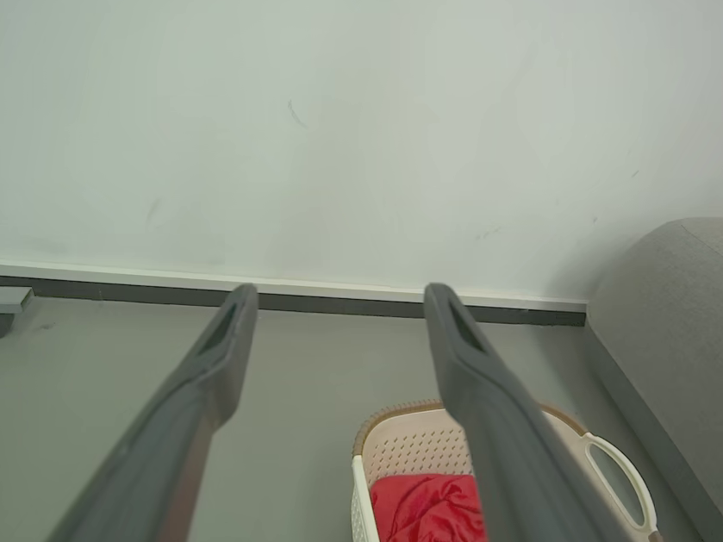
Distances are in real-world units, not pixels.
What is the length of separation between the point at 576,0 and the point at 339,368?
0.668 metres

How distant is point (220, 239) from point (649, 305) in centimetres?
71.1

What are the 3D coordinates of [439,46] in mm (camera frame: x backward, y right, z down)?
(-607, 110, -321)

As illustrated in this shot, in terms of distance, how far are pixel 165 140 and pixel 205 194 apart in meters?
0.099

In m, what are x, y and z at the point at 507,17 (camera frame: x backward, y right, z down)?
(-0.601, 0.205, -0.358)

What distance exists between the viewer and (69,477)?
0.488m

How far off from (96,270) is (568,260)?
0.900 m

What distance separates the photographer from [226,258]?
736 mm

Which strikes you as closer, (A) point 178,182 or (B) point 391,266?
(A) point 178,182

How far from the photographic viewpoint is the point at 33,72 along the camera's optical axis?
0.532 m

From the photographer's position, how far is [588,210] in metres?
0.805

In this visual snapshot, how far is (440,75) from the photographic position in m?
0.629

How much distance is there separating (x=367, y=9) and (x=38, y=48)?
443 millimetres

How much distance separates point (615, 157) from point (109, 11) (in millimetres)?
816

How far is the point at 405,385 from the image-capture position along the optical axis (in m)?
0.735

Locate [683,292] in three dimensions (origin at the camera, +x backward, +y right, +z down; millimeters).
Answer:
(-625, 474, 32)

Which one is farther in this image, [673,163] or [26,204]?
[673,163]

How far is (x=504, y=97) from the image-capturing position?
0.663 m

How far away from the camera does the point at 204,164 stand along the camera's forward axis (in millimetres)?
641

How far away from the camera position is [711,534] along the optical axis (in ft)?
1.776
